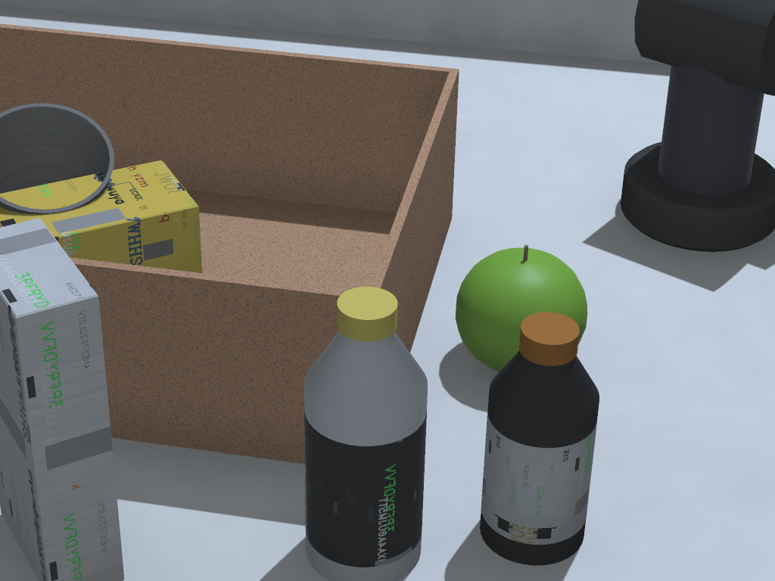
The box near x=54, y=413 is less than 100 cm from camera, true? Answer in JSON. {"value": true}
Checking: how far is the bottle near x=365, y=445 from my camera right now, in centimeters? Answer in JSON. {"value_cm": 80.7}
Estimate the distance between the camera and point x=193, y=407. (Unit: centimeters) Answer in JSON. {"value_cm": 93.9}
does the camera sit more than 200 cm from point x=75, y=143
Answer in JSON. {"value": false}
Say the depth of point x=368, y=196. (Unit: centimeters) Answer in JSON. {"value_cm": 118.4}
How far is the bottle near x=365, y=445 located from point x=325, y=478, in centimeters? Answer in JSON. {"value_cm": 3.4}
